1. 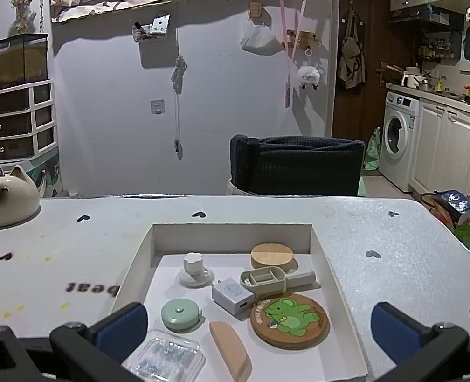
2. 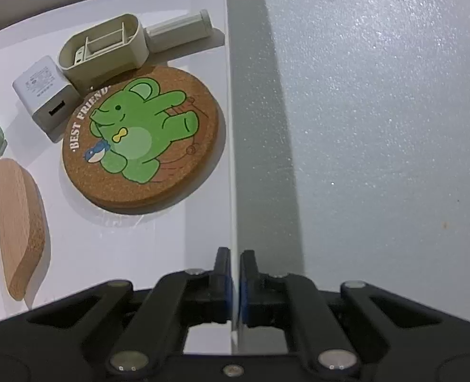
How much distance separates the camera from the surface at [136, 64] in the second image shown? 0.7 ft.
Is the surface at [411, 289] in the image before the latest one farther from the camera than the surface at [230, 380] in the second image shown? Yep.
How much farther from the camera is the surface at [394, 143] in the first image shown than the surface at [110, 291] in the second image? 9.2 ft.
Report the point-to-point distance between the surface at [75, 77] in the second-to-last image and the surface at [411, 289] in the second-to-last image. 4.5 ft.
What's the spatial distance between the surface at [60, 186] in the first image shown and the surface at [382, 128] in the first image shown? 9.4 ft.
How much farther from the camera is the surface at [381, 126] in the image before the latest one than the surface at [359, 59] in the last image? 9.7 ft.
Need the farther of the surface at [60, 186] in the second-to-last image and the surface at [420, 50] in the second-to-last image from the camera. The surface at [420, 50] in the second-to-last image.
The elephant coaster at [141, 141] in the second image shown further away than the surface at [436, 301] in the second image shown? Yep.
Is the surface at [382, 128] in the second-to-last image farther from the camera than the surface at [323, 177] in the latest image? Yep.
